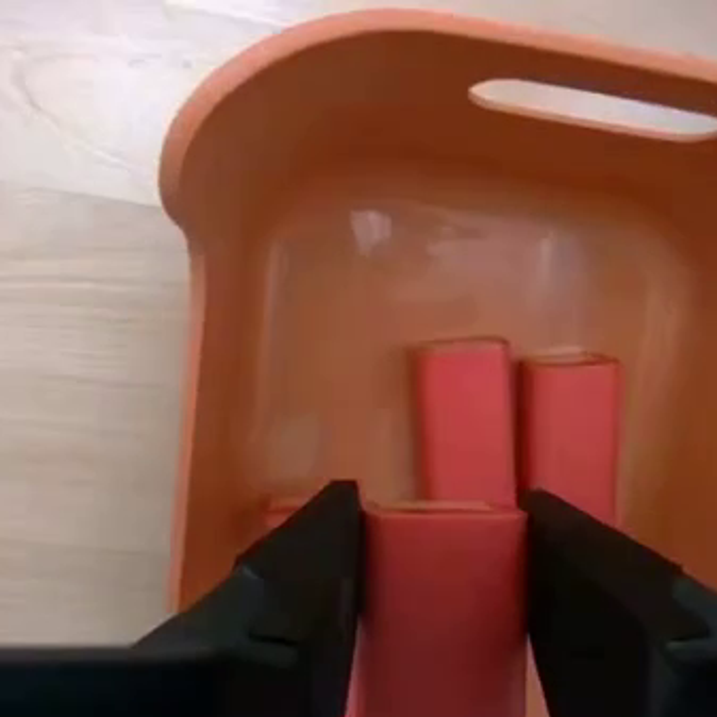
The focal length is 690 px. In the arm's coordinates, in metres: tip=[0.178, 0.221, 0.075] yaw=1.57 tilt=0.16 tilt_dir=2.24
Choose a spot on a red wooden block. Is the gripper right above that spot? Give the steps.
Red wooden block: pixel (443, 609)
Where the gripper would land: (436, 505)
Gap right in the image: about -0.003 m
Gap up in the image: about -0.006 m
Image right, in the arm's axes = (cos(yaw), sin(yaw)) = (cos(1.57), sin(1.57)) = (0.001, 1.000)
Image up, in the arm's axes = (-sin(yaw), cos(yaw)) = (-1.000, 0.001)
Move = gap right * image right + gap up * image up = -0.003 * (0.001, 1.000) + (-0.006) * (-1.000, 0.001) = (0.006, -0.003) m
Goal = tip + move = (0.178, 0.221) + (0.006, -0.003) = (0.184, 0.218) m
Length of the move = sqrt(0.006^2 + (-0.003)^2) = 0.007 m
Lined up (within 0.02 m)? 0.007 < 0.02, so yes
